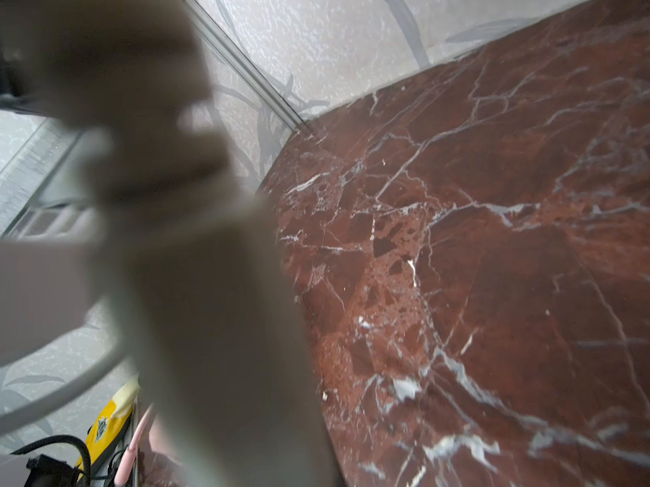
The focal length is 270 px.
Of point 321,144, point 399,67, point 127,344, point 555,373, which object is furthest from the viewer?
point 321,144

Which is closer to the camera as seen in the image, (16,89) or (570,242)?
(16,89)

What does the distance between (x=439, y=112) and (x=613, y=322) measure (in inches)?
10.33

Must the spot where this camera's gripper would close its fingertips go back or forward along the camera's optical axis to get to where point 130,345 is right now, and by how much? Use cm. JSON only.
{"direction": "back", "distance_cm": 3.0}

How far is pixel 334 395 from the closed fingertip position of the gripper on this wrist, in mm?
170

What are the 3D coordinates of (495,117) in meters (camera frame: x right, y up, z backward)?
(0.162, 0.114, -0.286)

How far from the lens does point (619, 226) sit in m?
0.182

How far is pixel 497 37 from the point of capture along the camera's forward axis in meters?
0.354

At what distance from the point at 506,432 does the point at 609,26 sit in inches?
12.25

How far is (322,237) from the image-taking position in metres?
0.381

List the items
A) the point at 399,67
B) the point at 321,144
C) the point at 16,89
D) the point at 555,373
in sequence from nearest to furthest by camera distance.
the point at 16,89 < the point at 555,373 < the point at 399,67 < the point at 321,144

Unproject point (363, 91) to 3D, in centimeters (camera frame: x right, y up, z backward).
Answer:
(7.4, 28.9, -57.0)

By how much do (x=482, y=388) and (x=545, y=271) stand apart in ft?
0.265

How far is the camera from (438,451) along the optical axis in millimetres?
179

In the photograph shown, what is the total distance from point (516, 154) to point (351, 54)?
1.251 feet

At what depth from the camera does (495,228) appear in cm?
22.9

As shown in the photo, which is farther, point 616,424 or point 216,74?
point 216,74

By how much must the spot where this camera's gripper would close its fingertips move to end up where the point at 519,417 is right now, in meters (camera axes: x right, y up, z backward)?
(0.118, -0.039, -0.071)

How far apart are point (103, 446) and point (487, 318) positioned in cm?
67.9

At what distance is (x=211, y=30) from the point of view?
23.82 inches

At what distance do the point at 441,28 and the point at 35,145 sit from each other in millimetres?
728

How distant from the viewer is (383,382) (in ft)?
0.732

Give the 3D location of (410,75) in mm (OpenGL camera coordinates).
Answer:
(128, 243, -444)

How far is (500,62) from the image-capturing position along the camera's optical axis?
321 mm

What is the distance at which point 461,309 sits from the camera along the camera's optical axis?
0.704 feet

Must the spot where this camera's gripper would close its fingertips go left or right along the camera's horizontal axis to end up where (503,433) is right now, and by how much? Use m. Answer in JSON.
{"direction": "right", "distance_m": 0.110}

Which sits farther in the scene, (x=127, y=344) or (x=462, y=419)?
(x=462, y=419)
